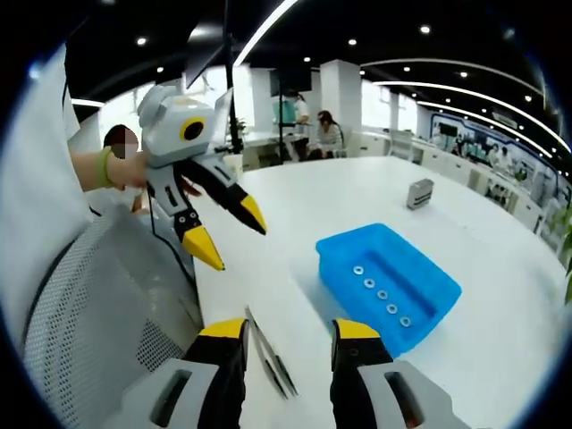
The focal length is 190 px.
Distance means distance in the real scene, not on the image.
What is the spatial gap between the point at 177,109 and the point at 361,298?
25.2 centimetres

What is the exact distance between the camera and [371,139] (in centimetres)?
291.3

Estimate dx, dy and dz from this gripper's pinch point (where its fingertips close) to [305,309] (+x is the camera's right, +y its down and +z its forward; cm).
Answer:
(1.6, 3.4, 8.3)

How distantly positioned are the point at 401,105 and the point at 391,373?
260.52 inches

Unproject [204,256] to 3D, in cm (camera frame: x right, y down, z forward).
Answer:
(-7.6, 2.5, 15.8)

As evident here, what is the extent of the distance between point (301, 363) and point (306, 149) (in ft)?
8.28

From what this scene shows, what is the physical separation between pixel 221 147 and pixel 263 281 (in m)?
0.61

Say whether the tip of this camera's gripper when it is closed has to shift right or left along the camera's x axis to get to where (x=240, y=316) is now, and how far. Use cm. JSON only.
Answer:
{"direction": "left", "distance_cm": 6.0}

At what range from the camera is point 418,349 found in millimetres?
142

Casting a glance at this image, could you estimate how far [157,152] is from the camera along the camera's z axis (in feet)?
0.46

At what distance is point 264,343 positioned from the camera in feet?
0.57

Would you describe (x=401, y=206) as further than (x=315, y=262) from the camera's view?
Yes

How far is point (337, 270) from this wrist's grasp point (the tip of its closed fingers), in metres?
0.09

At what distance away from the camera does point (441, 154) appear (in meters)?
1.72

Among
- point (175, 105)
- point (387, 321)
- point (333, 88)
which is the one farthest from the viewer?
point (333, 88)

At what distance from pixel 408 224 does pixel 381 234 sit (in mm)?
157

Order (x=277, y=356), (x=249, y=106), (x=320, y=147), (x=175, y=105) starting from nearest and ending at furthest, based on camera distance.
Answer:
(x=175, y=105) → (x=277, y=356) → (x=320, y=147) → (x=249, y=106)

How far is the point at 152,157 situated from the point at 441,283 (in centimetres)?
34.9

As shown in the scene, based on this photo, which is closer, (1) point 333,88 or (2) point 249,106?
(1) point 333,88

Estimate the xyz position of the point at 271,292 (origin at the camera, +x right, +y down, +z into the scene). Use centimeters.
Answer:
(-2.2, 8.2, 23.3)

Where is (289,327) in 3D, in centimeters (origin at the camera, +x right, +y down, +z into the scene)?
(0.1, 10.9, 18.9)

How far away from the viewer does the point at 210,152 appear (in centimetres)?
20.6

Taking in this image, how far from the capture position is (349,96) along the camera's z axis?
10.315 feet

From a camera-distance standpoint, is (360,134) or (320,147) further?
(360,134)

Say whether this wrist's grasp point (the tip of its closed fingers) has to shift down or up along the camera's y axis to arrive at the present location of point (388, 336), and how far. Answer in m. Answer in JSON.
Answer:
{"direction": "down", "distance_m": 0.032}

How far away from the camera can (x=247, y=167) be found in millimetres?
3191

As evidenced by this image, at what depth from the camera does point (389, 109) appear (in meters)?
4.24
